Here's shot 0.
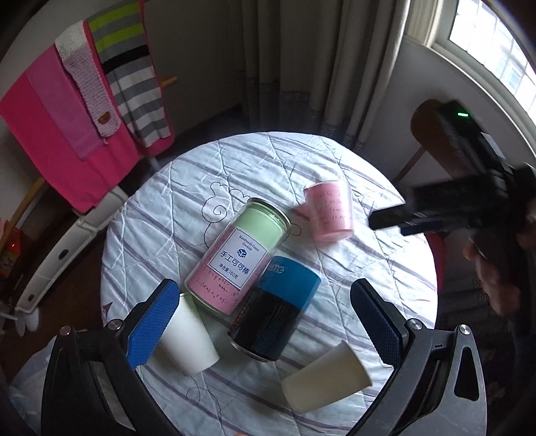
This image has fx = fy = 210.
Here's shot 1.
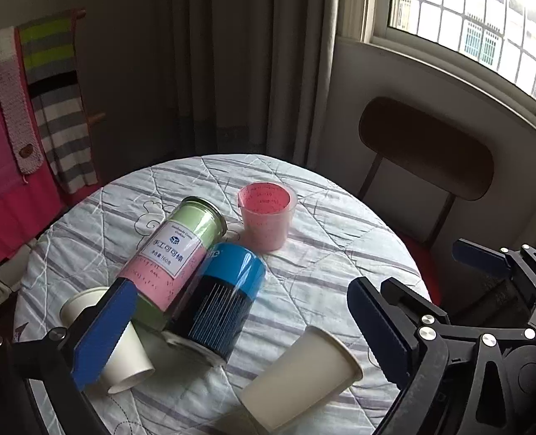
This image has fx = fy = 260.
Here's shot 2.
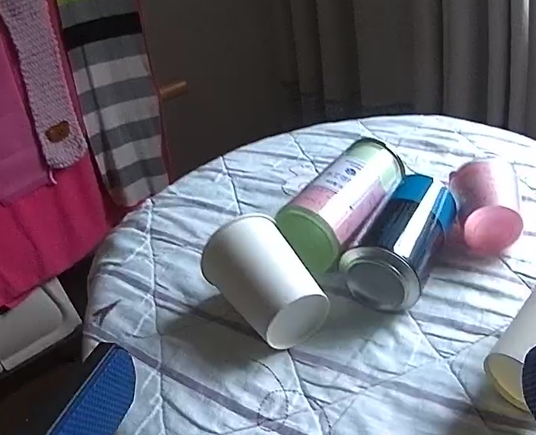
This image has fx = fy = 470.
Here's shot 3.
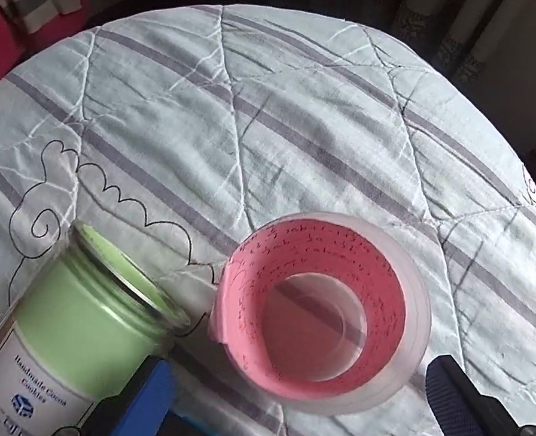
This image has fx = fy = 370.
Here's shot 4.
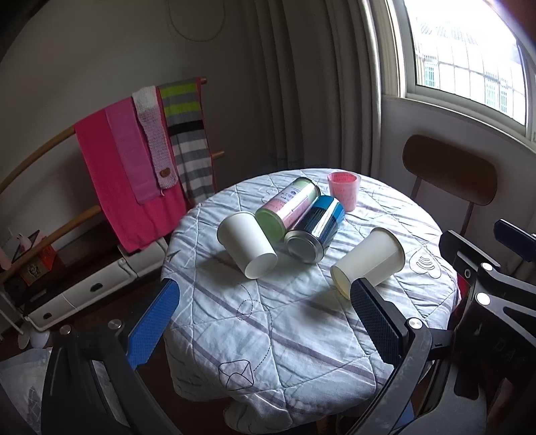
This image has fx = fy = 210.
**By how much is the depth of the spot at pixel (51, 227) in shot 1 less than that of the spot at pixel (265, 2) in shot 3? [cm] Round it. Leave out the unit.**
77

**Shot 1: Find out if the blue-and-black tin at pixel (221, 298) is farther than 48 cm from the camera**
no

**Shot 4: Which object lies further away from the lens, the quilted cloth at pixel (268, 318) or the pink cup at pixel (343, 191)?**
pink cup

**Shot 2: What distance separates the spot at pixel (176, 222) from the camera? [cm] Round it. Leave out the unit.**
50

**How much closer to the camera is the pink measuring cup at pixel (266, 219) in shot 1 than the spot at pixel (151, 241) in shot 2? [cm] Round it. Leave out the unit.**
20

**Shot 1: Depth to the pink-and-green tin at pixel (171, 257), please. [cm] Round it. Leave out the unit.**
23

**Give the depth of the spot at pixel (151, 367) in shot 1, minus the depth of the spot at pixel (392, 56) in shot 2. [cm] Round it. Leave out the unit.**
-99

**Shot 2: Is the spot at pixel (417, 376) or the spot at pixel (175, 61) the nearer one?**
spot at pixel (417, 376)

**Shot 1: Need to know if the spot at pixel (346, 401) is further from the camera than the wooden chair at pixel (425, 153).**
no

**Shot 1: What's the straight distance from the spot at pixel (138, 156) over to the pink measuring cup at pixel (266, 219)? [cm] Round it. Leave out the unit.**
138

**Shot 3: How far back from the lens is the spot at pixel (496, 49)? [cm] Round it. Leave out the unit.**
56

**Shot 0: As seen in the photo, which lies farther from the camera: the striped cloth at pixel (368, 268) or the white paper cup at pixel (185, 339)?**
striped cloth

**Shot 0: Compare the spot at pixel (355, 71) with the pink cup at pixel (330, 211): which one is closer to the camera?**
pink cup at pixel (330, 211)

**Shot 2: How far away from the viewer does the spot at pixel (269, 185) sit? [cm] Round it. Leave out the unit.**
53

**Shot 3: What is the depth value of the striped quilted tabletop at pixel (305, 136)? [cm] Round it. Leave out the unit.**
20

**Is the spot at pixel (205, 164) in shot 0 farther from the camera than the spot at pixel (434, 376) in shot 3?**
yes

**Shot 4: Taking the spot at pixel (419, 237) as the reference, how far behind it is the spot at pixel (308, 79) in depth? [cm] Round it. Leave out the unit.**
61

